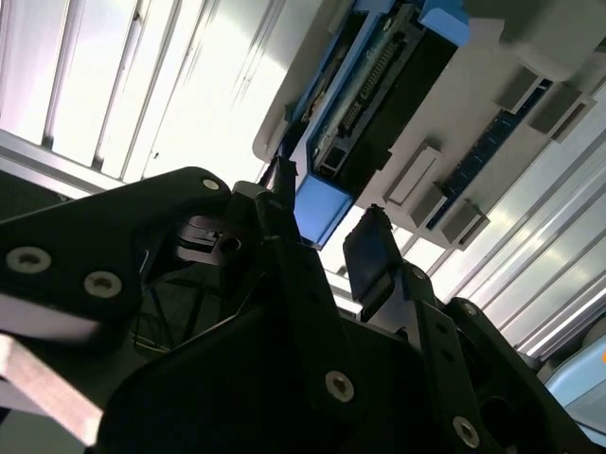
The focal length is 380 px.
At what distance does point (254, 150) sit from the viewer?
30.3 centimetres

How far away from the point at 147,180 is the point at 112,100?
0.236 meters

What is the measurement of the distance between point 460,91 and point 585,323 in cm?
31.9

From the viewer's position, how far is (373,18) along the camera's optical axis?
0.513 ft

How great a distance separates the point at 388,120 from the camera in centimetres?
14.1

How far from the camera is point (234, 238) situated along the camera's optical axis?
108mm

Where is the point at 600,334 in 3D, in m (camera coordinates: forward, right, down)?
(0.389, 0.314, 0.114)

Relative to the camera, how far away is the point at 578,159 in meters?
0.318

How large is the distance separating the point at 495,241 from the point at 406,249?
86mm

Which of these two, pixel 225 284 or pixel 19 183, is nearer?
pixel 225 284

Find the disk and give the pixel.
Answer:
[322,209]

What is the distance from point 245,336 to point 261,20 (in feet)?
0.821

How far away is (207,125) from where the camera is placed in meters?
0.298

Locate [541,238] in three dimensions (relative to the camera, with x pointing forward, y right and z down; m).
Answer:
(0.358, 0.231, 0.013)

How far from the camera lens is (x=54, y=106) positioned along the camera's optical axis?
0.946 feet

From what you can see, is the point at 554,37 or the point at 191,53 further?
the point at 191,53

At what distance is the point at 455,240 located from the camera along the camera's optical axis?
0.322m

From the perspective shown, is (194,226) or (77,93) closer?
(194,226)
